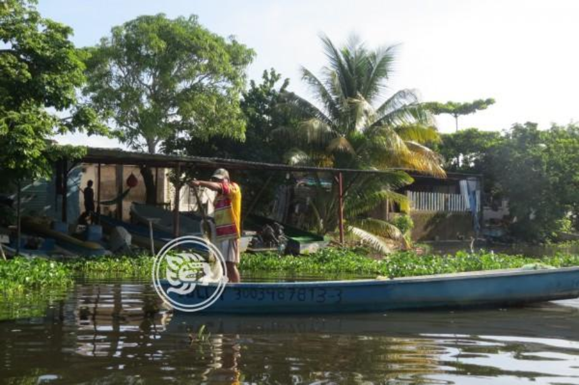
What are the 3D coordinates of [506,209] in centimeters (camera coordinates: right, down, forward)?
(1138, 89, 3447)

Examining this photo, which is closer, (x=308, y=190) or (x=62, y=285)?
(x=62, y=285)

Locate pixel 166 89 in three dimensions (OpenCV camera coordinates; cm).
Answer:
(-406, -340, 2177)

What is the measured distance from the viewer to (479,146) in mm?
33031

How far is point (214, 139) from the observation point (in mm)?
23766

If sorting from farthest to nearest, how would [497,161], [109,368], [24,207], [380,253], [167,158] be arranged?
[497,161] > [380,253] > [24,207] > [167,158] > [109,368]

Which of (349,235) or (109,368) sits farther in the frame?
(349,235)

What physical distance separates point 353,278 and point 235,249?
5704mm

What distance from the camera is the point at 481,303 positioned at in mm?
10039

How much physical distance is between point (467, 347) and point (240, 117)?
1676 centimetres

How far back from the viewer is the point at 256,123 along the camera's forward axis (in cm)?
2438

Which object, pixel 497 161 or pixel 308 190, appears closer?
pixel 308 190

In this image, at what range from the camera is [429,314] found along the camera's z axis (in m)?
9.57

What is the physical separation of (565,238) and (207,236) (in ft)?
90.8

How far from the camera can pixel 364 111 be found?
21.7 metres

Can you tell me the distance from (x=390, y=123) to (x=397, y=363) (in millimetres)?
16555

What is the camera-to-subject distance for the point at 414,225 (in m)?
27.9

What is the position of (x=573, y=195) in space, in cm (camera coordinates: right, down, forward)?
(1293, 14, 2992)

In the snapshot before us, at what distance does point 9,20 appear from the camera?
12.9 metres

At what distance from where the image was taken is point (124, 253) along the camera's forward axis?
16.2 m

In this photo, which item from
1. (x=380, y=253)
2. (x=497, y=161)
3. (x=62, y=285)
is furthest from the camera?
(x=497, y=161)

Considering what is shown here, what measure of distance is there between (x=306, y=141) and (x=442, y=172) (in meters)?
4.94

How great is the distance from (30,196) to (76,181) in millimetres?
1844
